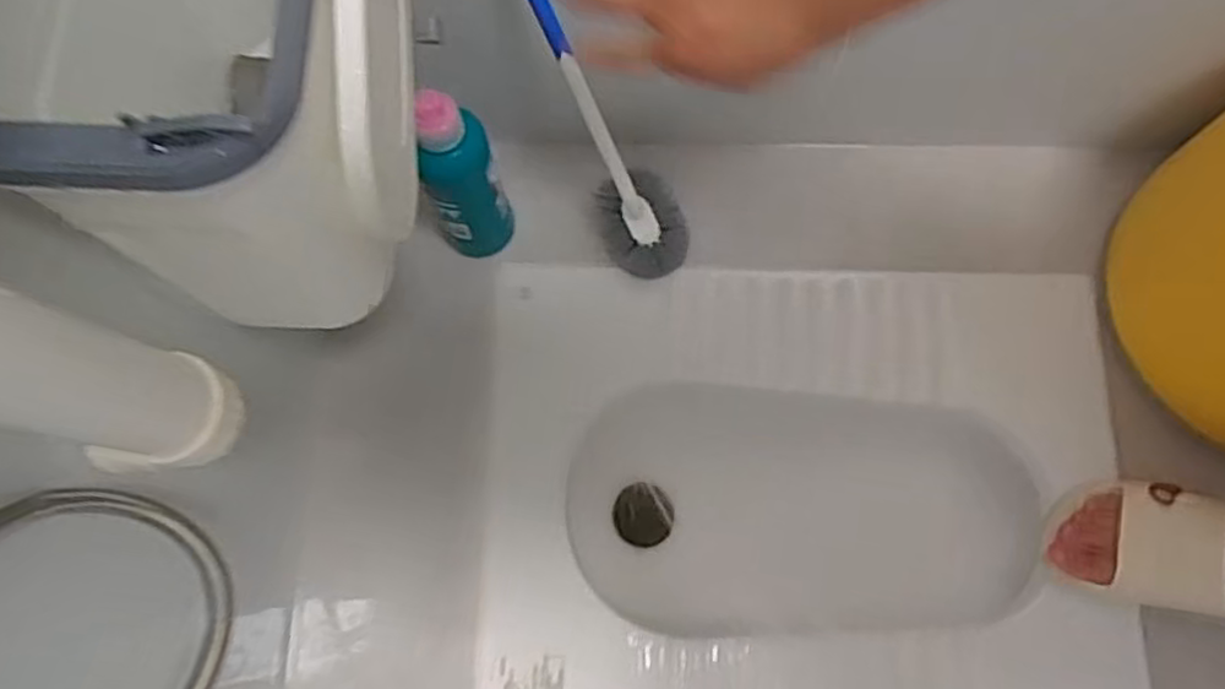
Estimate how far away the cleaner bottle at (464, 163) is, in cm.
70.2
